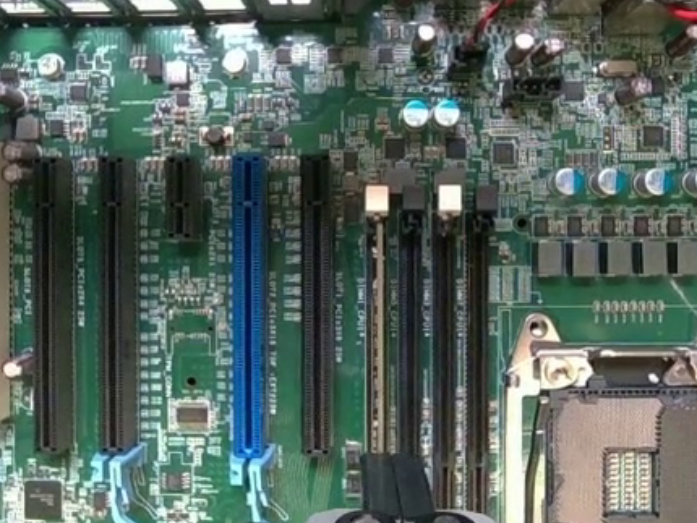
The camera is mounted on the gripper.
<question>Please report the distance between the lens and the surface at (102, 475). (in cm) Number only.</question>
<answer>18.6</answer>
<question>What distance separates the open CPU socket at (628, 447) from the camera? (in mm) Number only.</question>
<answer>197</answer>
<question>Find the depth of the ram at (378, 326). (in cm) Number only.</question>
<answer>19.4</answer>
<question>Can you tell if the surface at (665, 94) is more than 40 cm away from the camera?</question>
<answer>Nope</answer>
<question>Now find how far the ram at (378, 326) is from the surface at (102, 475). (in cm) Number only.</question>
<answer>9.1</answer>
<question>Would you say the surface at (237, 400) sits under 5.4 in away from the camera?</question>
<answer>Nope</answer>
